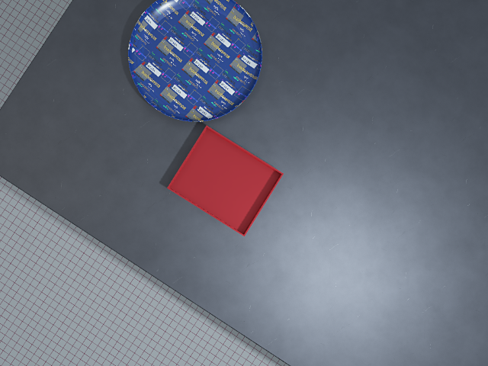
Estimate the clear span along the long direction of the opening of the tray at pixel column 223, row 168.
6.6 inches

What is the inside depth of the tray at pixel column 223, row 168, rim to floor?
1.0 inches

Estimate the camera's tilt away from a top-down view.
5 degrees

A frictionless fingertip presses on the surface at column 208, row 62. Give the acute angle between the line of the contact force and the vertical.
0 degrees

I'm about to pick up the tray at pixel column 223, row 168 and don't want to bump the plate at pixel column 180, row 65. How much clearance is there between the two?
0.3 inches

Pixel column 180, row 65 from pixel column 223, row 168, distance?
8.6 inches

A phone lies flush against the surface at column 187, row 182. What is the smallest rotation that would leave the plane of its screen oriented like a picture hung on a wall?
90 degrees

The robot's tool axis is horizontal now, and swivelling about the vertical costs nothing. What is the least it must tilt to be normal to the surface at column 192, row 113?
63 degrees

